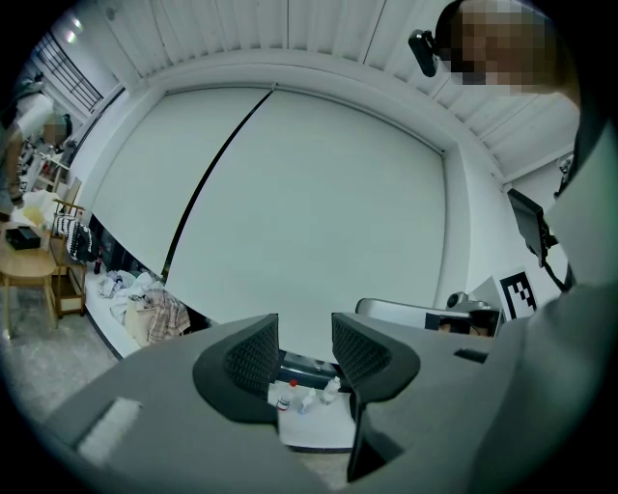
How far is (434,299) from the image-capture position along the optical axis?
811mm

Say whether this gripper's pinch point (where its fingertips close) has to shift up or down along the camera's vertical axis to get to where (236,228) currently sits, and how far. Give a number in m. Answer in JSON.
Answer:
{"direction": "up", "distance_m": 0.145}

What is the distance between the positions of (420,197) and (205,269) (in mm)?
1533

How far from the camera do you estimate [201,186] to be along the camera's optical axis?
0.795 metres

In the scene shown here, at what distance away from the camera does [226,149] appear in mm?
849

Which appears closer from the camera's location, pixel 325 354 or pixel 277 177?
pixel 325 354

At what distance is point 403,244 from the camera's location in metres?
0.841

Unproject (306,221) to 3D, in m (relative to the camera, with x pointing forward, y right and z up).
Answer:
(0.809, -0.012, 0.129)

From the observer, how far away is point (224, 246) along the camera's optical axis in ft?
2.481

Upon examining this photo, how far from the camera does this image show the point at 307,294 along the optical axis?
0.750 m

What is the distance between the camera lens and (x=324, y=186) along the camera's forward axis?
2.793 ft

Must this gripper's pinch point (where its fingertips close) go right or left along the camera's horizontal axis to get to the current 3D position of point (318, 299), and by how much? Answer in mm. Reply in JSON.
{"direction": "right", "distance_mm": 43}

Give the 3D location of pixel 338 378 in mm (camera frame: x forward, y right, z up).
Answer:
(695, 182, -826)

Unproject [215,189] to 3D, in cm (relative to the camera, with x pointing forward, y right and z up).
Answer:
(80.0, -58.7, 34.8)

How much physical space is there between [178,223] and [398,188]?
1.499m

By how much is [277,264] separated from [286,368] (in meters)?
0.743

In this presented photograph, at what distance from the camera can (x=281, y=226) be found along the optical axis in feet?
2.608

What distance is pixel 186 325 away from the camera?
65.0 centimetres

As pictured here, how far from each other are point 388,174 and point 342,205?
47.2 centimetres

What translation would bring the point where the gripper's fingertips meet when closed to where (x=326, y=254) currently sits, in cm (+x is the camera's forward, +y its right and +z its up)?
(68.0, 9.2, -0.1)

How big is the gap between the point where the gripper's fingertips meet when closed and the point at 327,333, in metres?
0.760

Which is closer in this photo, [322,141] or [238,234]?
[238,234]

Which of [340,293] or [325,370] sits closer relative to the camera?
[340,293]

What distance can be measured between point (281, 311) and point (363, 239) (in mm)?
610

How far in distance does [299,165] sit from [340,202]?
1.155 feet
